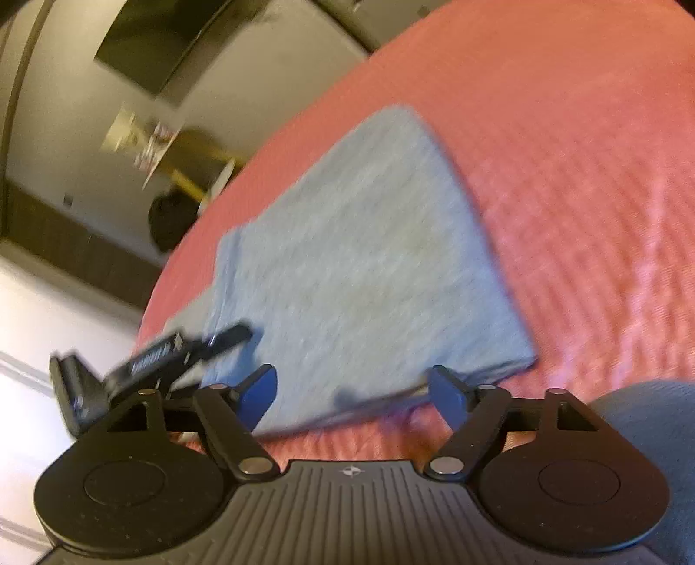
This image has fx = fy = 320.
The TV @ (143, 57) has a depth from the camera of 1.183 metres.
The pants @ (356, 261) has a depth from the camera of 0.221 metres.
The camera is separated from the surface at (80, 228) by 2.215 metres.
